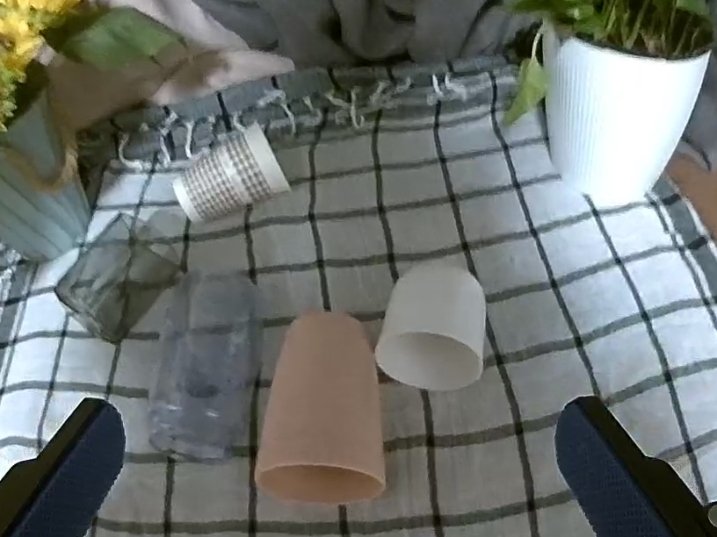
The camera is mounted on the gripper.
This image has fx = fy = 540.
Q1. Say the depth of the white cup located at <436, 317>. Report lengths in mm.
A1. The white cup located at <436, 317> sits about 320 millimeters away.

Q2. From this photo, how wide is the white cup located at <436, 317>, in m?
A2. 0.064 meters, roughly.

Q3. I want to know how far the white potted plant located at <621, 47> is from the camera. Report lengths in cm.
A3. Estimated at 31.6 centimeters.

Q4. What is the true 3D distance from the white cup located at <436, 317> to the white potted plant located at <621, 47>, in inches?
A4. I'd say 8.8 inches.

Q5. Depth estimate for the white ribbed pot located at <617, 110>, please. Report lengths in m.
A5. Roughly 0.351 meters from the viewpoint.

